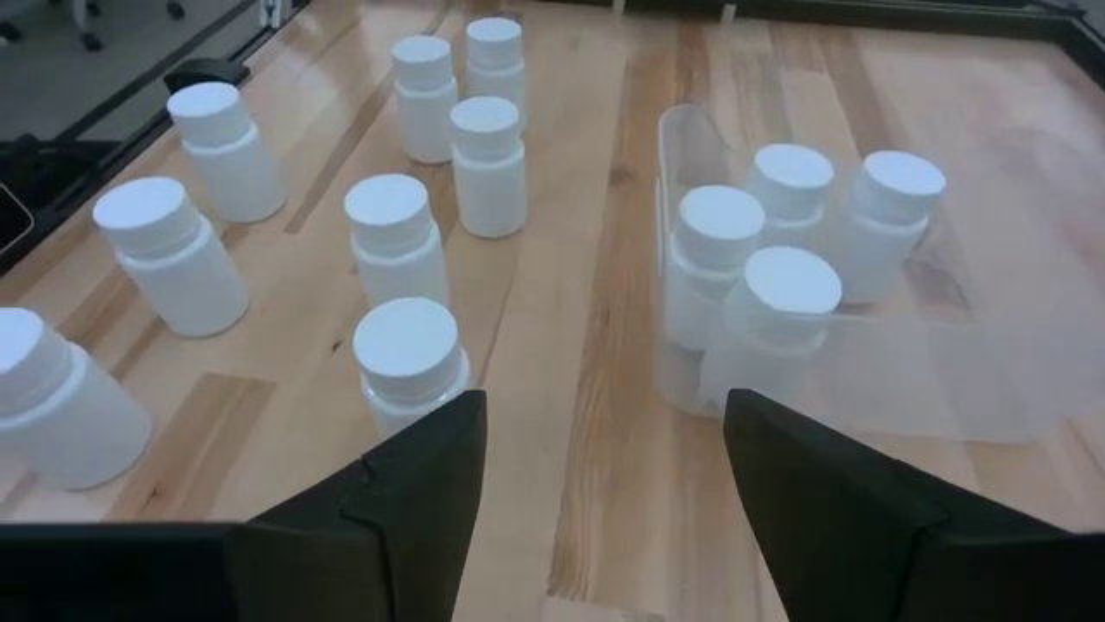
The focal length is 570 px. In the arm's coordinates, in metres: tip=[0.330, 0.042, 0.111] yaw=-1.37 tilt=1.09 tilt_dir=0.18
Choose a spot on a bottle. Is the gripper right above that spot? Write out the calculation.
Bottle: pixel (170, 251)
Spot straight below the gripper: (565, 602)
Offset right in the picture: about -0.174 m
Offset up in the picture: about 0.122 m
Picture right, in the arm's axes = (cos(yaw), sin(yaw)) = (cos(-1.37), sin(-1.37)) = (0.199, -0.980)
Picture up, in the arm's axes = (-sin(yaw), cos(yaw)) = (0.980, 0.199)
Move = offset right * picture right + offset up * picture up = -0.174 * (0.199, -0.980) + 0.122 * (0.980, 0.199) = (0.085, 0.195) m
Target = tip + move = (0.330, 0.042) + (0.085, 0.195) = (0.415, 0.237) m
Length of the move = sqrt(0.085^2 + 0.195^2) = 0.213 m
Lined up (within 0.02 m)? 0.213 >= 0.02, so no
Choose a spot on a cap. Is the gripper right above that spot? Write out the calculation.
Cap: pixel (209, 111)
Spot straight below the gripper: (565, 602)
Offset right in the picture: about -0.187 m
Offset up in the picture: about 0.210 m
Picture right, in the arm's axes = (cos(yaw), sin(yaw)) = (cos(-1.37), sin(-1.37)) = (0.199, -0.980)
Picture up, in the arm's axes = (-sin(yaw), cos(yaw)) = (0.980, 0.199)
Move = offset right * picture right + offset up * picture up = -0.187 * (0.199, -0.980) + 0.210 * (0.980, 0.199) = (0.169, 0.225) m
Target = tip + move = (0.330, 0.042) + (0.169, 0.225) = (0.499, 0.267) m
Length of the move = sqrt(0.169^2 + 0.225^2) = 0.281 m
Lined up (within 0.02 m)? 0.281 >= 0.02, so no
